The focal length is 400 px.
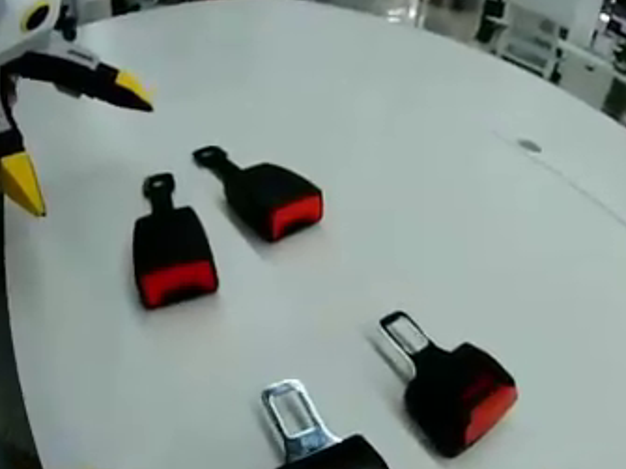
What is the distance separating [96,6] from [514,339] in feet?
12.070

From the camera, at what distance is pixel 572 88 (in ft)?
8.345

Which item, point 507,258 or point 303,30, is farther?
point 303,30

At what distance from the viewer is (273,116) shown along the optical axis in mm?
476

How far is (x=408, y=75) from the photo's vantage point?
0.686 meters

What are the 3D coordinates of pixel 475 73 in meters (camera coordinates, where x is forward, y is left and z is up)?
(0.797, -0.362, 0.374)

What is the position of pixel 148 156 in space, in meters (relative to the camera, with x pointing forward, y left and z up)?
(0.387, 0.170, 0.086)

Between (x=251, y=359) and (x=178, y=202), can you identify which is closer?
(x=251, y=359)

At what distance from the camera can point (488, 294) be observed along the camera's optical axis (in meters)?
0.272

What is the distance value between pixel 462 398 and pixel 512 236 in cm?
20.9

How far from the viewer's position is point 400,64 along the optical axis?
0.750 meters

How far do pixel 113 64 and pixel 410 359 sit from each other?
798mm

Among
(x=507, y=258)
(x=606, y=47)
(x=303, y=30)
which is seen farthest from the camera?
(x=606, y=47)

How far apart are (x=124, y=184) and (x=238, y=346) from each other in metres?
0.216

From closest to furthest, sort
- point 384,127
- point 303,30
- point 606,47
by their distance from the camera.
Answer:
point 384,127 → point 303,30 → point 606,47

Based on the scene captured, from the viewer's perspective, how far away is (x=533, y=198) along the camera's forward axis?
0.389 meters

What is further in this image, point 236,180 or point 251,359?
point 236,180

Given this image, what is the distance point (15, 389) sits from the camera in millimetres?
189

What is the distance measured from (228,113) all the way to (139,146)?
4.97 inches

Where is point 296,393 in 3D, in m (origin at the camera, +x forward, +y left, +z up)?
(0.201, 0.009, -0.085)

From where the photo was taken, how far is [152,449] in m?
0.167

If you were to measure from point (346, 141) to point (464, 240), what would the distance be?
182 millimetres

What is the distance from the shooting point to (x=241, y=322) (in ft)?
0.773
